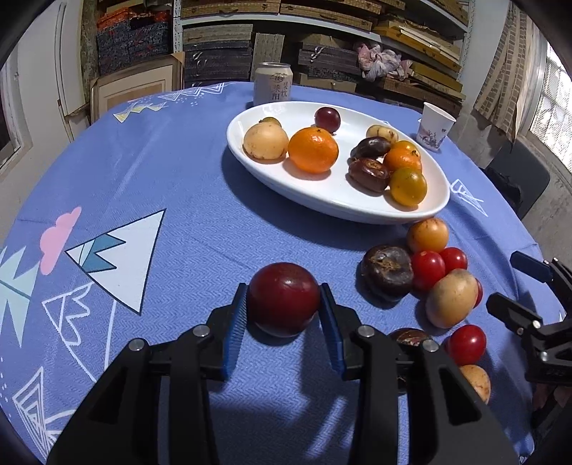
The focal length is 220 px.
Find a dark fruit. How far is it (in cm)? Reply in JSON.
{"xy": [282, 297], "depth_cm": 9.7}
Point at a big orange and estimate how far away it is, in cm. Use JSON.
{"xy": [312, 149], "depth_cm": 18.2}
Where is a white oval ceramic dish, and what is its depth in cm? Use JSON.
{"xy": [290, 113], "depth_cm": 28.5}
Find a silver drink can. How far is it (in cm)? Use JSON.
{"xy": [272, 78], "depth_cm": 28.5}
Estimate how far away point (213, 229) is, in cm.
16.3
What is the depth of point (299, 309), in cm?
9.9
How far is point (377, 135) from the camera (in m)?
0.242
